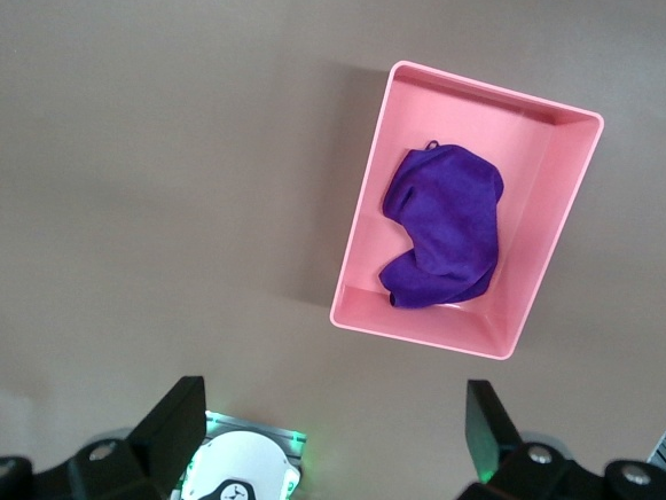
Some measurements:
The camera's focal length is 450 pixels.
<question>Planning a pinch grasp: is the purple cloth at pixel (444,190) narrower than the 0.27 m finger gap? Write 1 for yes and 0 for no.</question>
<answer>1</answer>
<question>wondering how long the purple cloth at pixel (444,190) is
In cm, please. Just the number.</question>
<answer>22.3</answer>
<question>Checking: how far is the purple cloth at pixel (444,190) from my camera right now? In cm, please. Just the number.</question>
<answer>58.6</answer>
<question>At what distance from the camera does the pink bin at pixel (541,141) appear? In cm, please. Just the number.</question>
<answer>59.0</answer>
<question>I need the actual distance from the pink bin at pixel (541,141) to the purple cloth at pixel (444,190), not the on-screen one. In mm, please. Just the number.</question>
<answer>147</answer>
